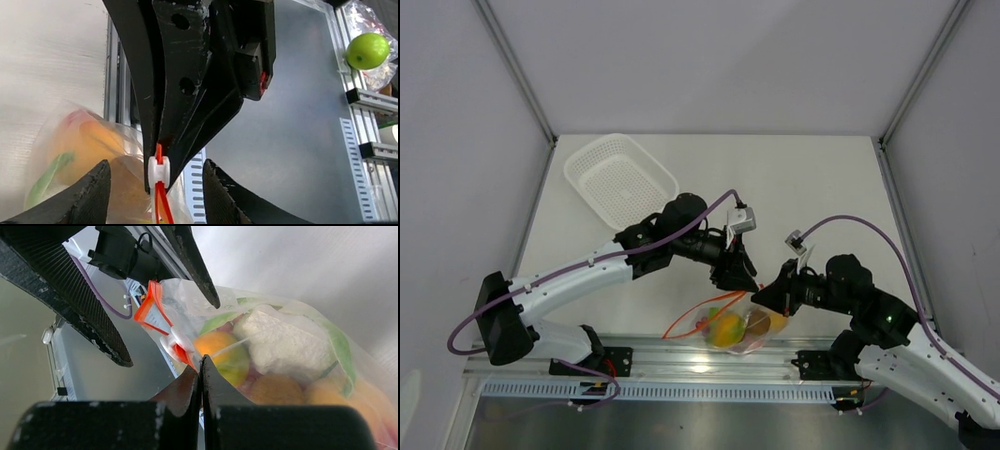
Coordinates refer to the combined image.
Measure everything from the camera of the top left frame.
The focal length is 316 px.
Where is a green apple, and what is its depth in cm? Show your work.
Pixel: (366, 50)
Endpoints: (367, 32), (367, 69)
Size in the image = 69 - 32 = 37 px
Real size ~ 8.1 cm
Depth = focal length * real size / size in the image = 316 * 8.1 / 37 = 69.2 cm
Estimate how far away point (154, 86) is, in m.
0.16
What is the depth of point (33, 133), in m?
0.38
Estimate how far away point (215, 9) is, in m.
0.13
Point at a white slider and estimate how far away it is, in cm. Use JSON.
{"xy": [158, 170], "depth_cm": 17.6}
